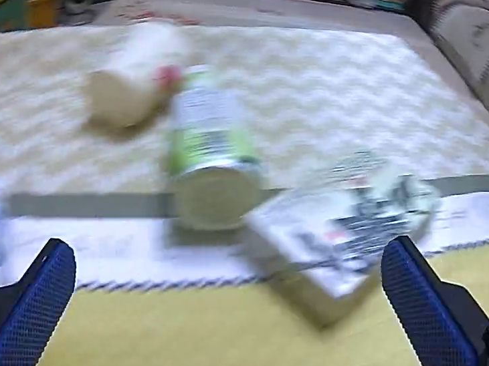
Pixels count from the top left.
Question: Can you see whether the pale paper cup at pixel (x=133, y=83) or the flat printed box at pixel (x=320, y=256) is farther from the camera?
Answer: The pale paper cup.

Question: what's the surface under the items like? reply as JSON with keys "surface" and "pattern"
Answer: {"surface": "patterned cloth or mat", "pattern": "pale zigzags, a grey stripe, a white band and a yellow area"}

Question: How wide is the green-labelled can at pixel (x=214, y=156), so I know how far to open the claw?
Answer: About 51 mm.

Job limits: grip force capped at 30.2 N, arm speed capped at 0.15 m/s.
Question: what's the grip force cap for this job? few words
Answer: 30.2 N max

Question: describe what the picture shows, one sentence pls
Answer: A blurry wrist-camera view of a pale cylinder, a green-and-white cylindrical container and a flat printed box lying on a patterned surface, with two blue-and-black gripper fingers at the lower corners.

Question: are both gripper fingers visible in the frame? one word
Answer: Yes

